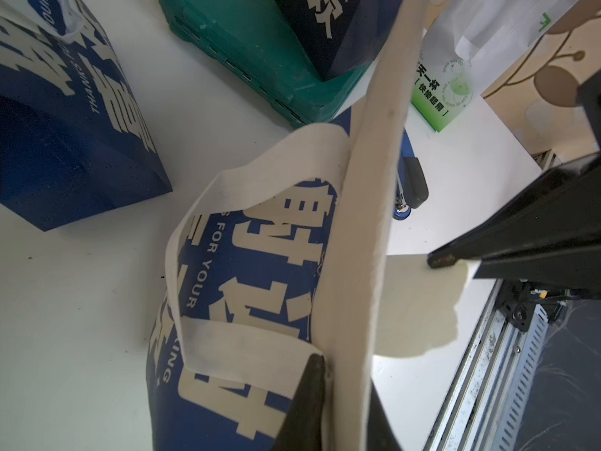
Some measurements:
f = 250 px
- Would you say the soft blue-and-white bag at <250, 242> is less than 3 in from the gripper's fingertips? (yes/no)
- No.
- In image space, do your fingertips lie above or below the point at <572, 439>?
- Above.
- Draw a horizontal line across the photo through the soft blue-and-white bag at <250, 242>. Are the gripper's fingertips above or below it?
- Below.
